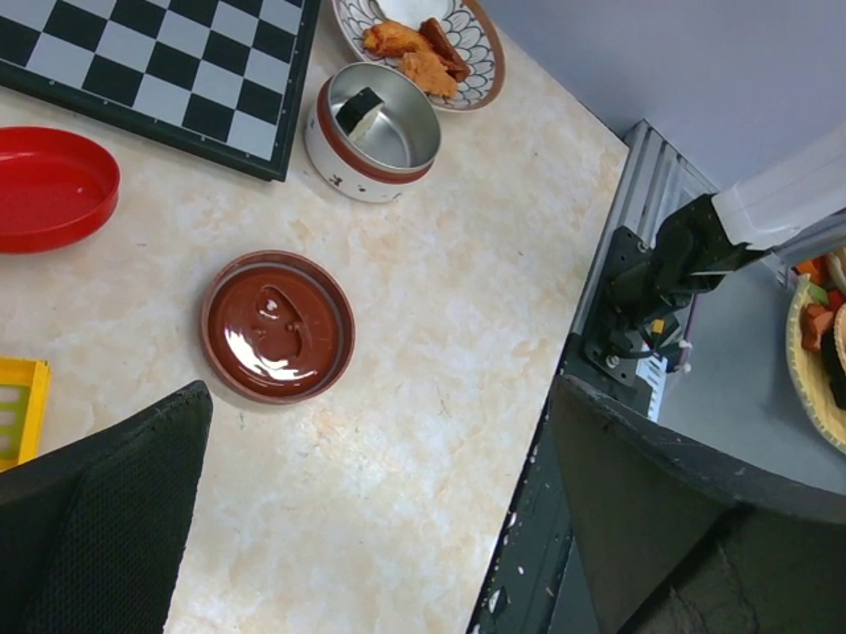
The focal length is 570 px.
<question>To reach the glossy brown-red round lid @ x=278, y=337 in this image, which way should the chessboard @ x=181, y=69 go vertically?
A) up
B) down</question>
<answer>B</answer>
<question>Can you tell if the red bowl @ x=13, y=188 is to the left of your hand?
A) No
B) Yes</question>
<answer>B</answer>
<question>Taking the red bowl @ x=13, y=188 as the fixed target, in which direction, right or left, must the glossy brown-red round lid @ x=278, y=337 travel within the frame?
A) left
B) right</question>
<answer>A</answer>
<question>For the chessboard @ x=181, y=69 to reach the location of the red bowl @ x=13, y=188, what distances along the camera's left/right, up/down and forward/back are needed?
A) right by 8 cm, up by 11 cm, back by 8 cm
B) left by 8 cm, down by 11 cm, back by 8 cm
C) left by 8 cm, up by 11 cm, back by 8 cm
D) right by 8 cm, down by 11 cm, back by 8 cm</question>
<answer>B</answer>
